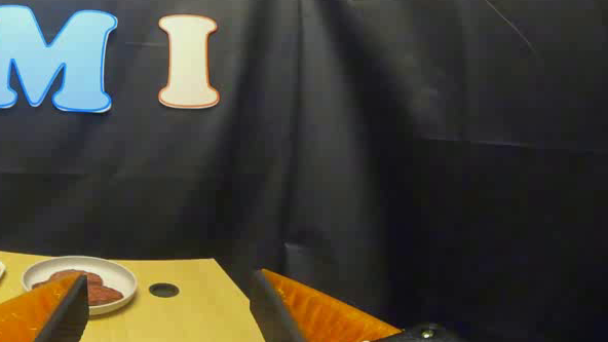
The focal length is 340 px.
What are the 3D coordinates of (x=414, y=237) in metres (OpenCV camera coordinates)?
(0.259, 0.167, 0.719)

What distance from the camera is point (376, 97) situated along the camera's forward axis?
31.94 inches

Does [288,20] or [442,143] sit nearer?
[442,143]

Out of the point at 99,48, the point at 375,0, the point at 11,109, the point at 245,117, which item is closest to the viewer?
the point at 11,109

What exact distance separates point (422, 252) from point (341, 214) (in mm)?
252

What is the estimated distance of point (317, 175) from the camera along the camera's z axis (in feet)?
3.034

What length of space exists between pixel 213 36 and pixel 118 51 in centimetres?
28.5

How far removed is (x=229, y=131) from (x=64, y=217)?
50.5 cm

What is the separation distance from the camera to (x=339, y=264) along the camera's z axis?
0.845 meters

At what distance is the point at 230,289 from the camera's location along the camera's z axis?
1.717 feet

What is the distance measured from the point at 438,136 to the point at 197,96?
2.040ft

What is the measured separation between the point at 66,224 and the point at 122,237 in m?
0.148

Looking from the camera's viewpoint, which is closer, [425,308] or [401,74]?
[425,308]

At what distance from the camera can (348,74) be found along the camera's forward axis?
870 millimetres

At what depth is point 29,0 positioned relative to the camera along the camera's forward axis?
51.7cm

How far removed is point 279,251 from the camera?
96.2cm

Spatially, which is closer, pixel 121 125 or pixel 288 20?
pixel 121 125

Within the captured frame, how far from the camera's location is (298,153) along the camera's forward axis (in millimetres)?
980

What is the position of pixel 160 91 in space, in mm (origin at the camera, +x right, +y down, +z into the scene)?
(-361, -236, 788)

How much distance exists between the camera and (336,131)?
2.918 ft

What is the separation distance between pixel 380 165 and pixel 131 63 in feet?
2.258

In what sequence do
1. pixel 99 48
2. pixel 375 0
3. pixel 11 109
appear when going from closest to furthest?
pixel 11 109 → pixel 99 48 → pixel 375 0

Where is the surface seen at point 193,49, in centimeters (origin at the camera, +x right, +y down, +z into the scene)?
(-28.8, -38.8, 84.1)
